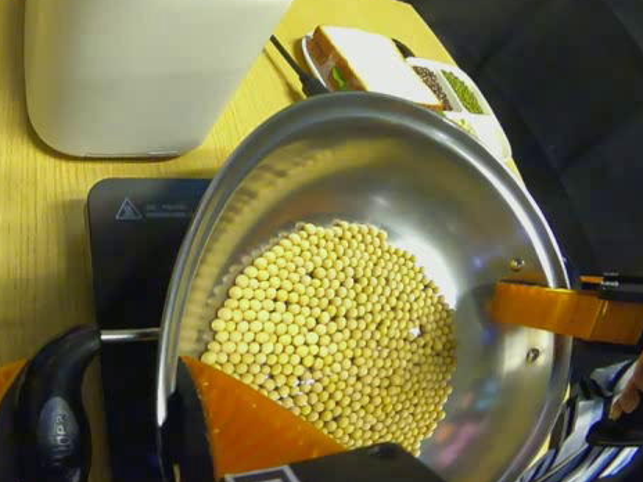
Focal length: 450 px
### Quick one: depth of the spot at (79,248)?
0.237 m

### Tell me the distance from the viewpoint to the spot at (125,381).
0.180 m

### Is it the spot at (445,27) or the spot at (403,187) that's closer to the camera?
The spot at (403,187)

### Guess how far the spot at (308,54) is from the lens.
0.433 m

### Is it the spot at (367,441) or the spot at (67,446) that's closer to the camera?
The spot at (67,446)

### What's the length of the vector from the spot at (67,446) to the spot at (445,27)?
1.097 m

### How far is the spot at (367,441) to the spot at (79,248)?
0.214 m

